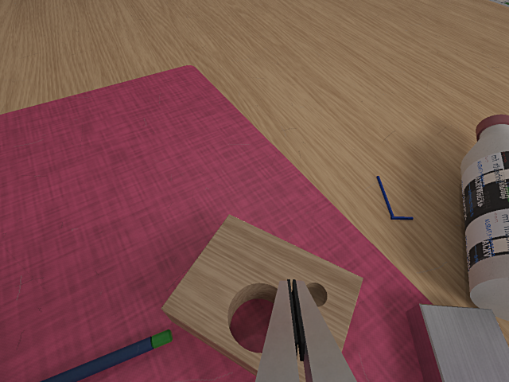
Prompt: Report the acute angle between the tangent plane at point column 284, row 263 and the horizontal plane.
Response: 0°

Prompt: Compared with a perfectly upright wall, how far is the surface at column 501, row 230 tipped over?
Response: 37°

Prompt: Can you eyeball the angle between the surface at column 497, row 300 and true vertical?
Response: 0°

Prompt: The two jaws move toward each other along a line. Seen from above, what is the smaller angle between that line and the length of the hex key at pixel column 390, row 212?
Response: 89°

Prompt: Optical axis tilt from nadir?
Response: 39°

